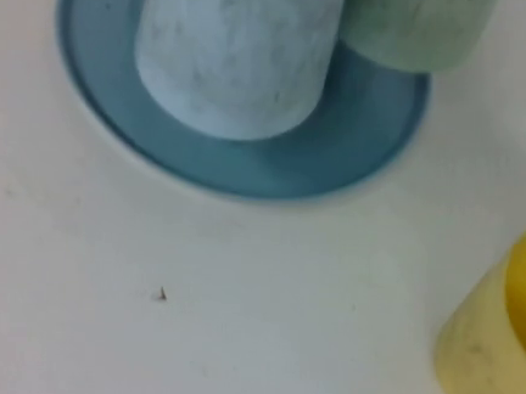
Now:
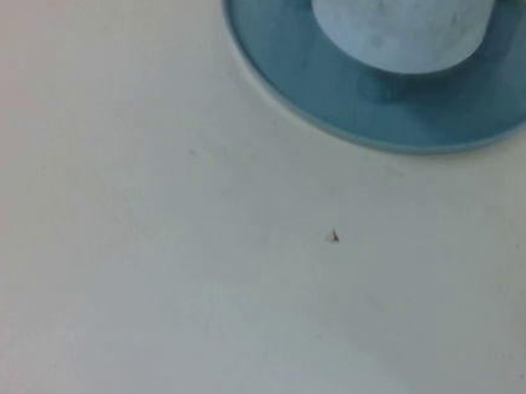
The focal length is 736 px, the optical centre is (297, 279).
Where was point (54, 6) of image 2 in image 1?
out of view
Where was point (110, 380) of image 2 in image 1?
out of view
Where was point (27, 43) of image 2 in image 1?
out of view
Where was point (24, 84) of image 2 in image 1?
out of view
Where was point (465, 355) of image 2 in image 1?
out of view
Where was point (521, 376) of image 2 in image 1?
out of view
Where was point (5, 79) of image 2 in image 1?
out of view
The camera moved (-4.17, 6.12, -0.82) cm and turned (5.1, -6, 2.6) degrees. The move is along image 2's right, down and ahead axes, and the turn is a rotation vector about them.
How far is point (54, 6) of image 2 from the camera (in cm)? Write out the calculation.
In image 1: out of view, so can't triangulate
Depth ≈ 37.4 cm
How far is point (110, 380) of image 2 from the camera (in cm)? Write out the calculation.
In image 1: out of view, so can't triangulate
Depth ≈ 29.2 cm
